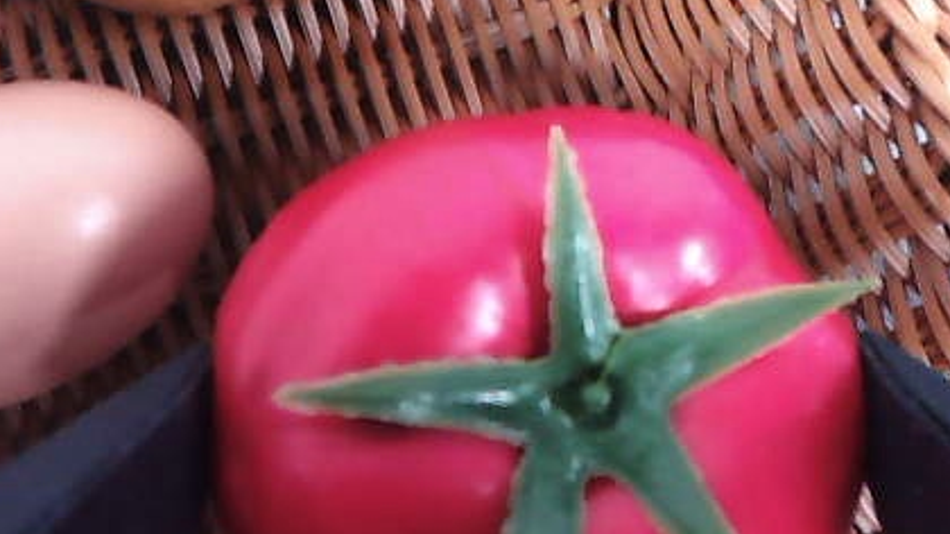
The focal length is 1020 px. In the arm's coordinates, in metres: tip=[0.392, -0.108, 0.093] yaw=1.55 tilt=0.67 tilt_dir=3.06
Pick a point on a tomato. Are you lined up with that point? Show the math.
Tomato: pixel (537, 403)
Spot straight below the gripper: (549, 367)
Gap right in the picture: about -0.003 m
Gap up in the picture: about -0.005 m
Picture right, in the arm's axes = (cos(yaw), sin(yaw)) = (cos(1.55), sin(1.55)) = (0.021, 1.000)
Picture up, in the arm's axes = (-sin(yaw), cos(yaw)) = (-1.000, 0.021)
Move = gap right * picture right + gap up * picture up = -0.003 * (0.021, 1.000) + (-0.005) * (-1.000, 0.021) = (0.005, -0.003) m
Goal = tip + move = (0.392, -0.108) + (0.005, -0.003) = (0.397, -0.111) m
Length of the move = sqrt(0.005^2 + (-0.003)^2) = 0.006 m
Lined up (within 0.02 m)? 0.006 < 0.02, so yes
